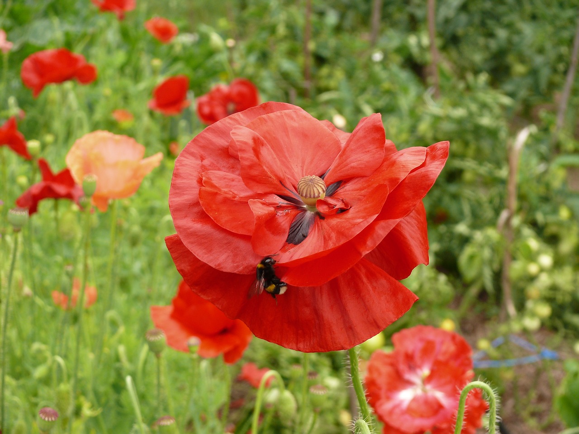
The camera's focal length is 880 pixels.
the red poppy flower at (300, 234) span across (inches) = 4
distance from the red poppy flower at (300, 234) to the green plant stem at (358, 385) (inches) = 2
